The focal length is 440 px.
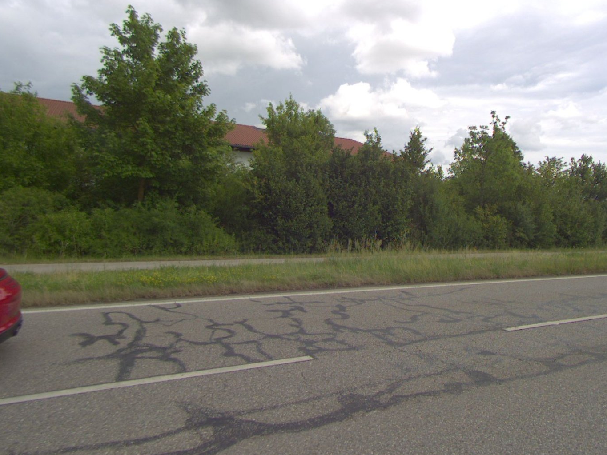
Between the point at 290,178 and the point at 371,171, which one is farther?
the point at 371,171

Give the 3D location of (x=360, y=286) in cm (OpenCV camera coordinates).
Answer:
(119, 118, 903)

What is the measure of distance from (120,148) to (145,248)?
3593mm

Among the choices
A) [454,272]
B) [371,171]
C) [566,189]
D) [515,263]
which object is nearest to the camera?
[454,272]

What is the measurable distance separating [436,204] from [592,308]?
13.3 metres

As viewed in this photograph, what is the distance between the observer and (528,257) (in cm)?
1418

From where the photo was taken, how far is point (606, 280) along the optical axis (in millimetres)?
10847

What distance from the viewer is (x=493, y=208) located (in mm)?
24536

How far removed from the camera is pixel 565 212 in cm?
2491

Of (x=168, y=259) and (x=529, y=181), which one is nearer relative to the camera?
(x=168, y=259)

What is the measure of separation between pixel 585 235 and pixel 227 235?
2116cm

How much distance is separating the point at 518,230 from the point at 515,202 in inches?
56.7

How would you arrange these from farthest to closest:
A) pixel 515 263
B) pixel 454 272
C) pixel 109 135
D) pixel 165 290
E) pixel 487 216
pixel 487 216
pixel 109 135
pixel 515 263
pixel 454 272
pixel 165 290

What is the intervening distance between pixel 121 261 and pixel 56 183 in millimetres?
7795

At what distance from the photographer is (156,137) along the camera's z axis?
1545cm

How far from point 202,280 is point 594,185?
95.1ft

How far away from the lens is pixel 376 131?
23.4 m

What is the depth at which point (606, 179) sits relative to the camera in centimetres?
2809

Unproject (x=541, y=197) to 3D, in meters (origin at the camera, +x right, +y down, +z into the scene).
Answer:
(13.20, -1.61, 23.28)

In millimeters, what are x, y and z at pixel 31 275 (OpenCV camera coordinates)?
(-2407, 409, 4105)

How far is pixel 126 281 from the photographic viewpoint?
779 centimetres

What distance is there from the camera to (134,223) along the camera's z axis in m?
15.3

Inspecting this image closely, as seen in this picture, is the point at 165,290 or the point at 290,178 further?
the point at 290,178
